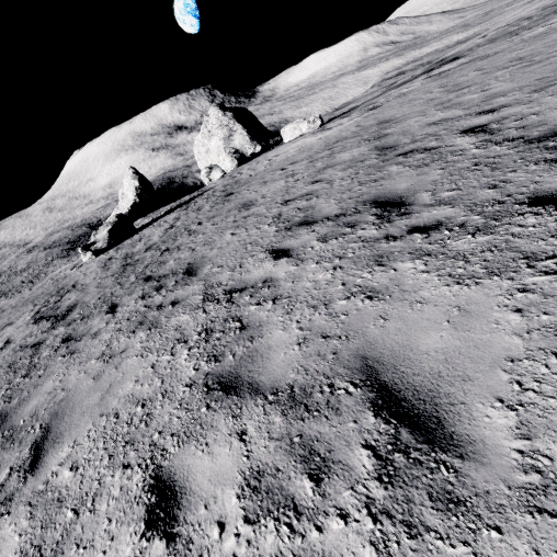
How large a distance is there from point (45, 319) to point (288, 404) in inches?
372

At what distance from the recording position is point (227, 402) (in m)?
3.21

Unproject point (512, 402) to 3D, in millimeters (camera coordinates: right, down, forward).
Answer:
(1445, 772, 2102)

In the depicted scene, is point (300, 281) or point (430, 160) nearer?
point (300, 281)

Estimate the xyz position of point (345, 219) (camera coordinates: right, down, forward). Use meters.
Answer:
(1.14, -0.97, 6.01)

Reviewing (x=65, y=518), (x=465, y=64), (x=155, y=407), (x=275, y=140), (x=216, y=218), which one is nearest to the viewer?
(x=65, y=518)

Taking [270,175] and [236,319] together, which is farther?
[270,175]

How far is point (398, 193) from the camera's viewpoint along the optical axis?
600cm

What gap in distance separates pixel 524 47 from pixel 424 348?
14.4 metres

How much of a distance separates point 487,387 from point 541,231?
2.05 meters

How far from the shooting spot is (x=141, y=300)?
7.13 metres

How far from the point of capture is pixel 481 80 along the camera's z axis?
10835 mm

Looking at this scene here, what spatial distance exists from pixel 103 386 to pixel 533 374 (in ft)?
15.4

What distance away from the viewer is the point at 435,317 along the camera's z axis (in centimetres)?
304

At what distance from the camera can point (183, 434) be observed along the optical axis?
10.2ft

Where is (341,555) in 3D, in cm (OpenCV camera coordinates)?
(34, 150, 178)

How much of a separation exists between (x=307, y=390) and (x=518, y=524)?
162cm

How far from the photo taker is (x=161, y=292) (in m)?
7.04

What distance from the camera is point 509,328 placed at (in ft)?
8.54

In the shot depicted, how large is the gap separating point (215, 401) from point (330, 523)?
1652mm

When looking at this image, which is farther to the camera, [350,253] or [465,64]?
[465,64]

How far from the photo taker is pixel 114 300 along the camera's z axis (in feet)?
26.4

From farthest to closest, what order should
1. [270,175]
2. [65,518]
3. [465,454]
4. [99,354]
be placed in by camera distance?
[270,175] > [99,354] > [65,518] > [465,454]
